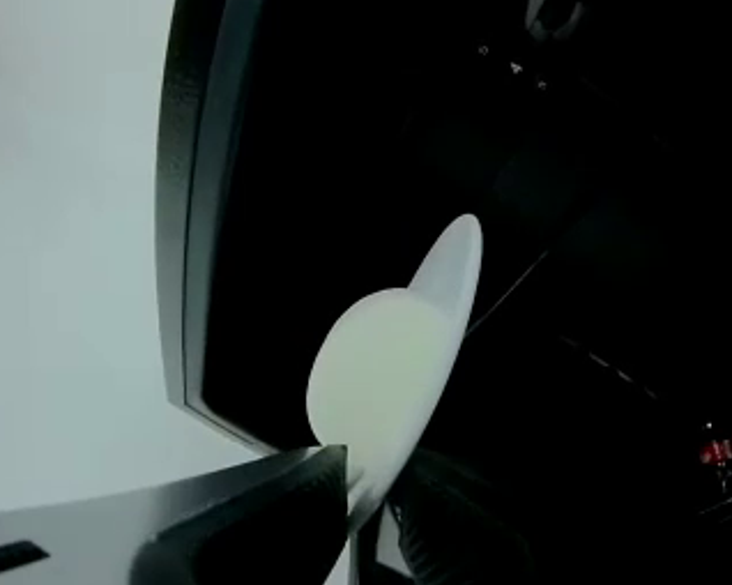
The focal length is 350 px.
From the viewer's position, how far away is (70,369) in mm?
475

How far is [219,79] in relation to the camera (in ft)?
0.282

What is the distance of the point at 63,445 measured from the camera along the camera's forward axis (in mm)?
405

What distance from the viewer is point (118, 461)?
42.8cm

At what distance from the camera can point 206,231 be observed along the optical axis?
0.405 ft

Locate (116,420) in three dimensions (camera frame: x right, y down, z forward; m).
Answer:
(-0.390, 0.201, 0.462)

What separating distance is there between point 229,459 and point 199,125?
529mm

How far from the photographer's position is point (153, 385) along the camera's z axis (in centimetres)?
51.9

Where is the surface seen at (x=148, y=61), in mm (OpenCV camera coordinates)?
(-417, -438, 528)

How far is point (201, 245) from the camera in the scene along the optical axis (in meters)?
0.129

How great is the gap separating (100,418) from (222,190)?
55.3 cm

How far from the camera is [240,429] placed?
0.240 m

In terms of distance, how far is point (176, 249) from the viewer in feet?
0.445

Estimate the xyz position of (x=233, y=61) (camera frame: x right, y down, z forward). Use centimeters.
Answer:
(-3.7, -6.3, 8.2)

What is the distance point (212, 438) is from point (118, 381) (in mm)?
186
